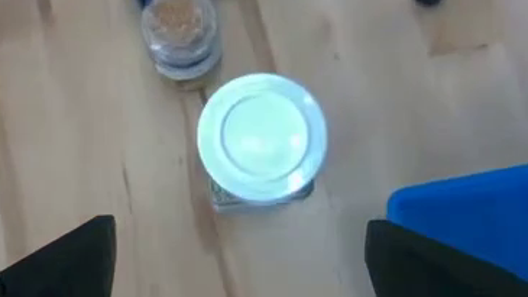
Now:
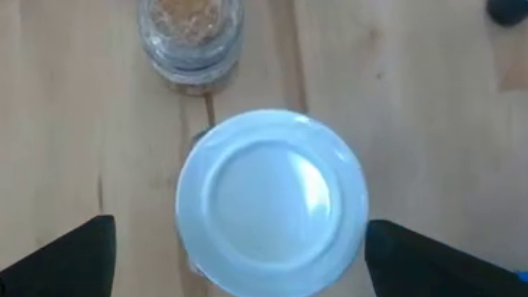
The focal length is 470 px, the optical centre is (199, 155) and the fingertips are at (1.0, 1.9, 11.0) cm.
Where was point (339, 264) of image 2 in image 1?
[314, 169]
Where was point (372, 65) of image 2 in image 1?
[329, 50]
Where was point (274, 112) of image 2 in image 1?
[250, 74]
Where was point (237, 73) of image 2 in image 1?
[222, 67]
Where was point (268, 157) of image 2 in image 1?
[252, 104]
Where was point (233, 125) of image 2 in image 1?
[223, 86]
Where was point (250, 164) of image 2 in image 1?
[244, 111]
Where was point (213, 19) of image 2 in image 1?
[198, 25]
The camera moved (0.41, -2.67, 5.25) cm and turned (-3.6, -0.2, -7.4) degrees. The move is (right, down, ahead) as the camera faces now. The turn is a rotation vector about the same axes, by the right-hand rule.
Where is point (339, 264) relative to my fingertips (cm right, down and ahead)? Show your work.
In image 1: (314, 169)
Lens distortion: small
Without the rotation = (314, 169) rotated by (3.6, 0.2, 7.4) degrees = (315, 154)
Shift in y = 154 - 264 = -110 px
Pixels from centre = 154 - 155 = -1 px
Depth = (focal length * move down - pixels from centre * move ahead) / shift = (470 * (-2.67) - (-1) * 5.25) / (-110) = (-1254.9 - (-5.25)) / (-110) = -1249.65 / (-110) = 11.4 cm
Right of the camera = (x - centre x) * depth / focal length = (339 - 199) * 11.4 / 470 = 3.4 cm
Down from the camera = (y - centre y) * depth / focal length = (264 - 155) * 11.4 / 470 = 2.6 cm
From the fingertips = (right, down, depth) - fingertips = (3.4, 2.6, 11.4) - (1.0, 1.9, 11.0) = (2.4, 0.7, 0.4) cm
Between the fingers? maybe
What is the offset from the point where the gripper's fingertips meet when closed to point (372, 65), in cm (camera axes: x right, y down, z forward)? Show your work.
In image 1: (329, 50)
Lens distortion: small
Without the rotation = (329, 50) rotated by (3.6, 0.2, 7.4) degrees = (347, 37)
Shift in y = 37 - 65 = -28 px
Pixels from centre = 37 - 155 = -118 px
Depth = (focal length * move down - pixels from centre * move ahead) / shift = (470 * (-2.67) - (-118) * 5.25) / (-28) = (-1254.9 - (-619.5)) / (-28) = -635.4 / (-28) = 22.7 cm
Right of the camera = (x - centre x) * depth / focal length = (372 - 199) * 22.7 / 470 = 8.4 cm
Down from the camera = (y - centre y) * depth / focal length = (65 - 155) * 22.7 / 470 = -4.3 cm
From the fingertips = (right, down, depth) - fingertips = (8.4, -4.3, 22.7) - (1.0, 1.9, 11.0) = (7.4, -6.2, 11.7) cm
Between the fingers? no
